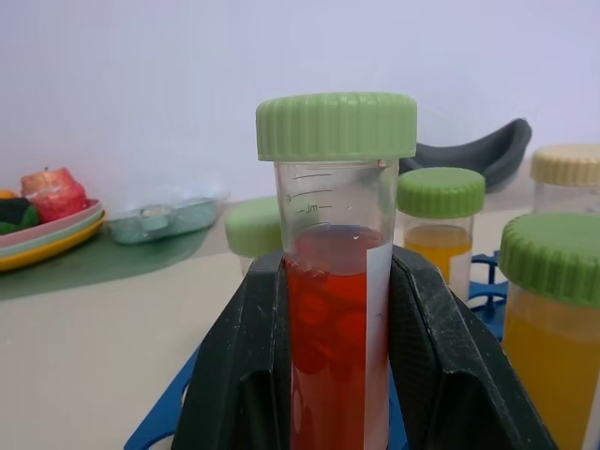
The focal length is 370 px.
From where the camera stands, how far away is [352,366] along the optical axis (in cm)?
8.2

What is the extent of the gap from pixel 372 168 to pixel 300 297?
0.106 feet

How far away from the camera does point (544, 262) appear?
0.309 ft

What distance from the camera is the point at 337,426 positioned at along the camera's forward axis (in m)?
0.088

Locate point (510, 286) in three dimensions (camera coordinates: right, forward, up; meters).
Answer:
(0.062, 0.109, -0.018)

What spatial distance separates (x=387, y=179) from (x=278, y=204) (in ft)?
0.082

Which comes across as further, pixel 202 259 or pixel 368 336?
pixel 202 259

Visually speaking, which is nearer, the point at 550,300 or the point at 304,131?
the point at 304,131

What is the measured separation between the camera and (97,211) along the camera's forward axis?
0.517m

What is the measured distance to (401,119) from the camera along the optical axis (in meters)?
0.072

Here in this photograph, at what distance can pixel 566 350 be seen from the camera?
0.099m

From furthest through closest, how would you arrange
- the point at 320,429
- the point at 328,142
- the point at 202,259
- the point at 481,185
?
the point at 202,259 > the point at 481,185 > the point at 320,429 > the point at 328,142

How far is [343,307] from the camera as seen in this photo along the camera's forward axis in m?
0.079

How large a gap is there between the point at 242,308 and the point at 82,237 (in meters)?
0.492

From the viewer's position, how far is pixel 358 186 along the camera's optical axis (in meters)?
0.075

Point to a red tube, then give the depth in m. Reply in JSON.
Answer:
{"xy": [333, 291], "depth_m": 0.078}

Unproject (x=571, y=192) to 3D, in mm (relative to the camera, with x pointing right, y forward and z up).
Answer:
(119, 162, 15)

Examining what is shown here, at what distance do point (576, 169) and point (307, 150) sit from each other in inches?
5.72
